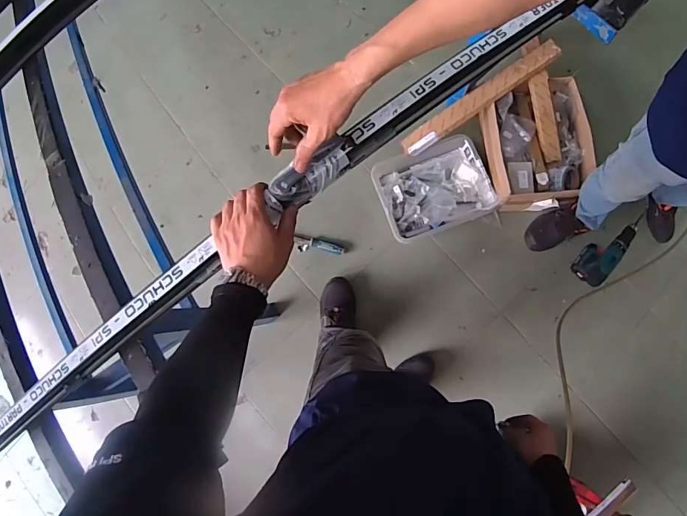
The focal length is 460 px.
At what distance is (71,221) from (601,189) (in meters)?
1.199

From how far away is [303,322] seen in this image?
1.449 metres

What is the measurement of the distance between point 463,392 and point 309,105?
1.146 meters

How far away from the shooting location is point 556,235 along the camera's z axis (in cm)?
136.2

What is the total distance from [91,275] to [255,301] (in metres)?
0.369

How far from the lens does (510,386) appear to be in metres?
1.361

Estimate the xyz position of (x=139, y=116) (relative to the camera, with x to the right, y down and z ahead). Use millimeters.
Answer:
(-824, -540, 1635)

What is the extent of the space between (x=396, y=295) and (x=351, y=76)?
1.036m

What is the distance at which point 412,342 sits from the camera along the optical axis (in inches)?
56.58

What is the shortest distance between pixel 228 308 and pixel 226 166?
1.128 meters

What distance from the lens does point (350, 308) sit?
1.409 meters

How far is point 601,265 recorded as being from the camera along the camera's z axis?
1.180m

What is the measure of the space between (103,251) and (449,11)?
65.4 cm

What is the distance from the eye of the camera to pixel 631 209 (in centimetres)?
137.5

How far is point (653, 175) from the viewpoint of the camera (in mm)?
749

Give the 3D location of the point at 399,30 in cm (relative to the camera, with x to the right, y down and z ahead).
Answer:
(5.8, -24.5, 45.0)

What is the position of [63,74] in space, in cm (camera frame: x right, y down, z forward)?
(-127.8, -77.7, 165.8)

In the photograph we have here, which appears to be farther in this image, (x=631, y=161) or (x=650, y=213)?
(x=650, y=213)

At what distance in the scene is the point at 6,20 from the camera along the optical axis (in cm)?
79.1
